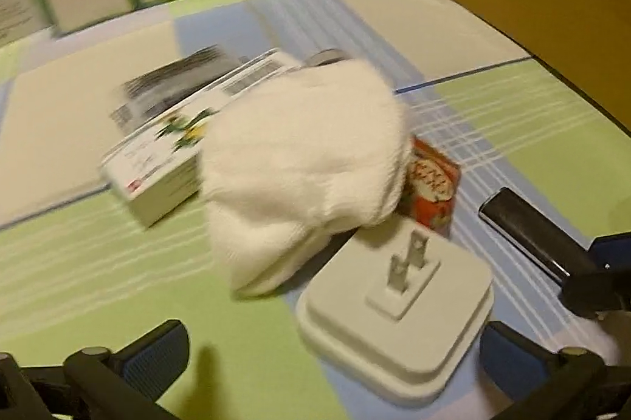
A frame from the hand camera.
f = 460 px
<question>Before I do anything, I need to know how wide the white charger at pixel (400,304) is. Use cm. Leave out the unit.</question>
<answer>6.1</answer>
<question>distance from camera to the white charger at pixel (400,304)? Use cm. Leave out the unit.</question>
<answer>15.4</answer>
